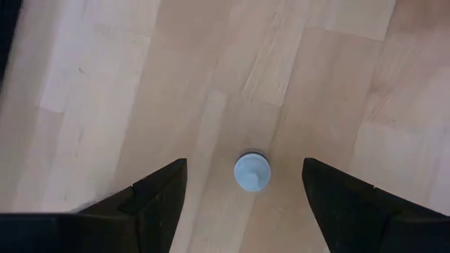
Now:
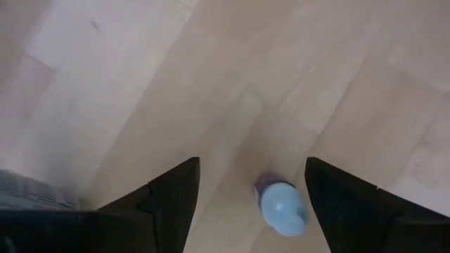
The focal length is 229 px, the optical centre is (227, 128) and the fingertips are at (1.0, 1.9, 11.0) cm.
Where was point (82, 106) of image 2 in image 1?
[89, 135]
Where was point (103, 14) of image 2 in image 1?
[85, 59]
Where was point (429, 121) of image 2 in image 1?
[374, 68]
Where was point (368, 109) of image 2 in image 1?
[318, 73]
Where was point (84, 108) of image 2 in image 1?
[90, 136]
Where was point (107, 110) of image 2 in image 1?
[108, 133]
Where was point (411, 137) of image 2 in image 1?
[361, 87]
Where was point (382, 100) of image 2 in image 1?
[327, 62]
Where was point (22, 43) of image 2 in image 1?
[35, 100]
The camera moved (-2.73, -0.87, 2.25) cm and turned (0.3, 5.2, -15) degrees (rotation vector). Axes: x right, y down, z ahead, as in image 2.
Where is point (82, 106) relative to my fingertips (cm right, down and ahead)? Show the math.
Match in image 1: (89, 135)
Lens distortion: small
Without the rotation = (89, 135) rotated by (-0.3, -5.2, 15) degrees = (62, 96)
Disparity in x = 62 − 82 = -20 px
Pixels from centre = 62 − 227 = -165 px
Depth = (focal length × move right − pixels from centre × move ahead) / disparity = (229 × (-2.73) − (-165) × 2.25) / (-20) = (-625.17 − (-371.25)) / (-20) = -253.92 / (-20) = 12.7 cm
Right of the camera = (x − centre x) × depth / focal length = (82 − 227) × 12.7 / 229 = -8.0 cm
Down from the camera = (y − centre y) × depth / focal length = (106 − 128) × 12.7 / 229 = -1.2 cm
Offset = (right, down, depth) − fingertips = (-8.0, -1.2, 12.7) − (1.0, 1.9, 11.0) = (-9.0, -3.1, 1.7) cm
Between the fingers? no
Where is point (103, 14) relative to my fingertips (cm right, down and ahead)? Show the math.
Match in image 1: (85, 59)
Lens distortion: small
Without the rotation = (85, 59) rotated by (-0.3, -5.2, 15) degrees = (80, 17)
Disparity in x = 80 − 103 = -23 px
Pixels from centre = 80 − 227 = -147 px
Depth = (focal length × move right − pixels from centre × move ahead) / disparity = (229 × (-2.73) − (-147) × 2.25) / (-23) = (-625.17 − (-330.75)) / (-23) = -294.42 / (-23) = 12.8 cm
Right of the camera = (x − centre x) × depth / focal length = (103 − 227) × 12.8 / 229 = -6.9 cm
Down from the camera = (y − centre y) × depth / focal length = (14 − 128) × 12.8 / 229 = -6.4 cm
Offset = (right, down, depth) − fingertips = (-6.9, -6.4, 12.8) − (1.0, 1.9, 11.0) = (-7.9, -8.3, 1.8) cm
Between the fingers? no
